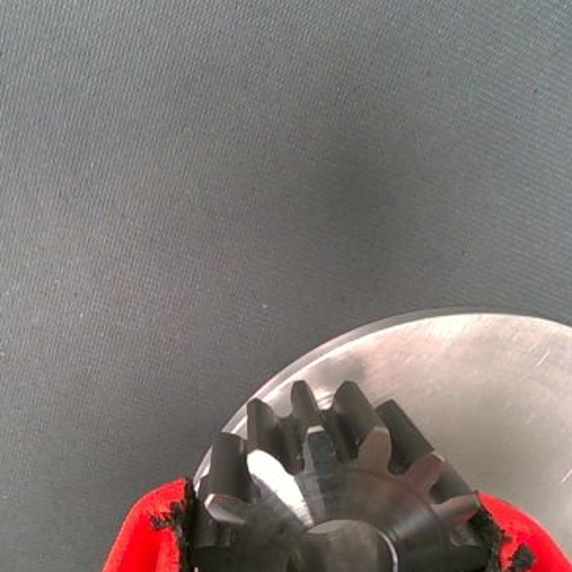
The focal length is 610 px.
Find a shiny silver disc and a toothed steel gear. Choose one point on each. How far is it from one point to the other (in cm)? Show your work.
Shiny silver disc: at (552, 423), depth ~ 13.4 cm
Toothed steel gear: at (332, 538), depth ~ 8.5 cm
Gap across the image ~ 5.5 cm
Depth gap = 13.4 - 8.5 = 4.9 cm
Total distance = sqrt(gap across the image**2 + depth gap**2) = sqrt(5.5**2 + 4.9**2) = 7.4 cm
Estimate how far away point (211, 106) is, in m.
0.12
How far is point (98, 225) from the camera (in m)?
0.12
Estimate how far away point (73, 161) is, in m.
0.12
